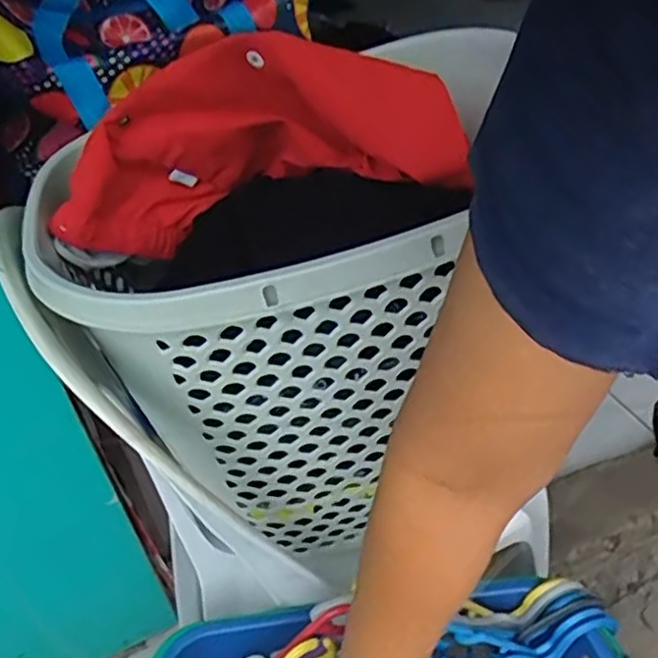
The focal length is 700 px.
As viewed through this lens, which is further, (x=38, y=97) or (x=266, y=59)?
(x=38, y=97)

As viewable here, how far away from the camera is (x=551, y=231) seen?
242 mm

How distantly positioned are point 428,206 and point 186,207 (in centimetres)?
23.2

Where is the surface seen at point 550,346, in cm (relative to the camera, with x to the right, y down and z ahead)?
(8.4, 0.7, 26.8)

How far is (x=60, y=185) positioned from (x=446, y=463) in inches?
16.74

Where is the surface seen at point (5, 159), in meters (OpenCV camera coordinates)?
(-0.372, -0.195, 0.809)

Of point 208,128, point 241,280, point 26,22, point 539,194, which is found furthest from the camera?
point 26,22

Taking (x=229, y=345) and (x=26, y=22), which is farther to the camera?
(x=26, y=22)

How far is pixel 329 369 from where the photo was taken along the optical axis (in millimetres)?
539

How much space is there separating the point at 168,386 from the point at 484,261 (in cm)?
32.8

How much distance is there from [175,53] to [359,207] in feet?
0.840

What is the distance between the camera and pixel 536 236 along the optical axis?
24.8 cm

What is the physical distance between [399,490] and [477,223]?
0.153 metres

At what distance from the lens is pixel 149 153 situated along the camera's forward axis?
569mm

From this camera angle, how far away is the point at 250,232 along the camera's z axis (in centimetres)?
64.8

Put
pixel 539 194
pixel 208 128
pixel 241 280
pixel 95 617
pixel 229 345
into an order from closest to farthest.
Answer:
pixel 539 194 → pixel 241 280 → pixel 229 345 → pixel 208 128 → pixel 95 617

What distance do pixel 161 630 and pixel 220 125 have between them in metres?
0.867

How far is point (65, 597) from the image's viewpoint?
3.418 ft

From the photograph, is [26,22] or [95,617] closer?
[26,22]

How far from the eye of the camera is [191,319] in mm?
470

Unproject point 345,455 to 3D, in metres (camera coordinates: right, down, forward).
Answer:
(0.014, 0.110, 0.617)

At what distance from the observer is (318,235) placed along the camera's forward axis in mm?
670

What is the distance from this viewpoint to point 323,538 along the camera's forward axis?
2.320 ft
